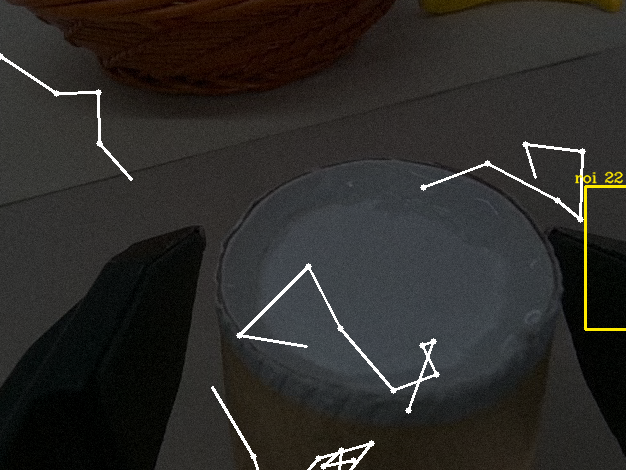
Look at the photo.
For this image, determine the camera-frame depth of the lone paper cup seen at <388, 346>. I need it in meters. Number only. 0.067
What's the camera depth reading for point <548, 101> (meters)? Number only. 0.278
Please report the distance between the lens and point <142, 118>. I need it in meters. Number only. 0.292
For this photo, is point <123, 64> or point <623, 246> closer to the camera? point <623, 246>
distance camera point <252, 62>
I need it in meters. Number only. 0.283
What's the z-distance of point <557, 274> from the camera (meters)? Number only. 0.073
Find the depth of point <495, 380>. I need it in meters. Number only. 0.063
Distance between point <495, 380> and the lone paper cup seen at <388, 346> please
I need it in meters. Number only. 0.014
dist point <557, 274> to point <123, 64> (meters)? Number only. 0.284
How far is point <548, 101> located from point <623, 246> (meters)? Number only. 0.229
